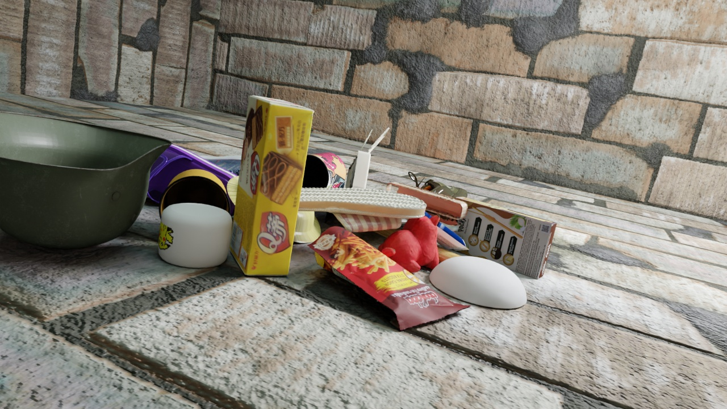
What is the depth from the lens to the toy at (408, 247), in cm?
84.2
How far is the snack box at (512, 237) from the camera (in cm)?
96.9
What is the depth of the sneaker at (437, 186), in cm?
115.5
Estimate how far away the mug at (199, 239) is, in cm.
72.2
